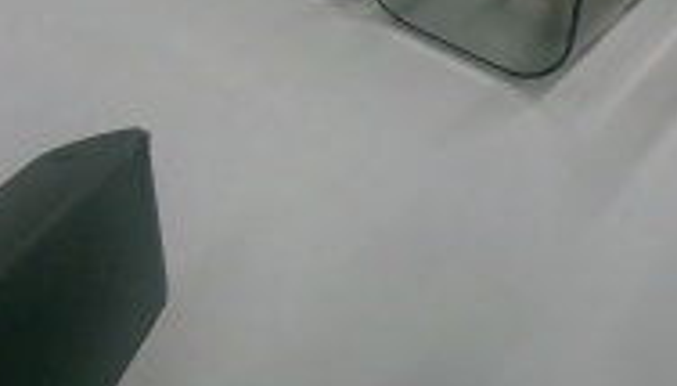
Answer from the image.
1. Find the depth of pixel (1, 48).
20cm
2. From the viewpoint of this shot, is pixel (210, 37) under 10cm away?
no
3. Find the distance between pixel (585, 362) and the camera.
13cm
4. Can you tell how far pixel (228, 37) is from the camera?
20cm
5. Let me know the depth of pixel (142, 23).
21cm
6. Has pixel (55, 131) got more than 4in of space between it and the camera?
yes
